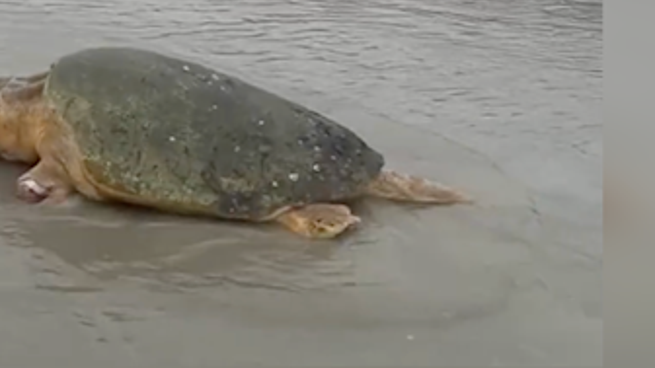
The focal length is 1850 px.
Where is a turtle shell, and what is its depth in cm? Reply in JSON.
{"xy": [201, 139], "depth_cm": 488.6}
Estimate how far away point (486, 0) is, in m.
6.632
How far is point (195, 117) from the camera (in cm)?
491.9
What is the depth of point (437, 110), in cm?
566.3
